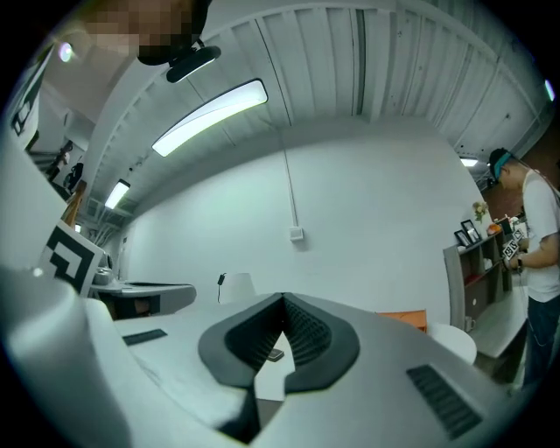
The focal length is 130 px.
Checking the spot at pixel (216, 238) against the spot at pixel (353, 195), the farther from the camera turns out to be the spot at pixel (216, 238).
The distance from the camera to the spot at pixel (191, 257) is 1.058 m.
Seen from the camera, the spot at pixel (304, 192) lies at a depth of 0.946 m.
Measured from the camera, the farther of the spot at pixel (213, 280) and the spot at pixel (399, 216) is the spot at pixel (213, 280).
